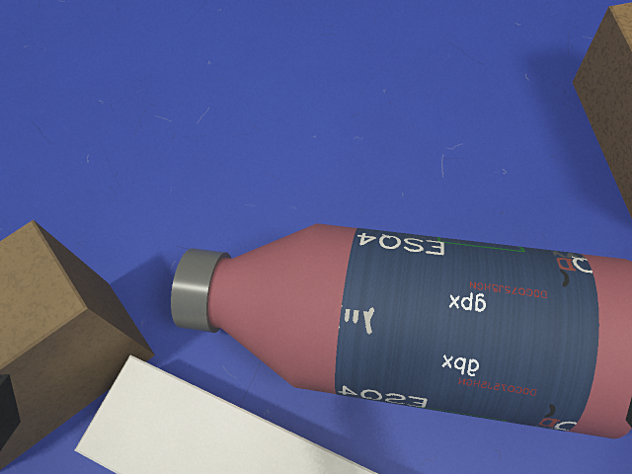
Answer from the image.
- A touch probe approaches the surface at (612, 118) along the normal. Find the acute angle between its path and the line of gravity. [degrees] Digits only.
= 90
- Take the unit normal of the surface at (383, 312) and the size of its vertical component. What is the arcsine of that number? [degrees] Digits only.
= 75
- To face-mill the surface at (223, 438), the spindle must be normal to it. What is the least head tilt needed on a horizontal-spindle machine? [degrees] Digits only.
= 90
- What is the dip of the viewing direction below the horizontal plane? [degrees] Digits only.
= 64
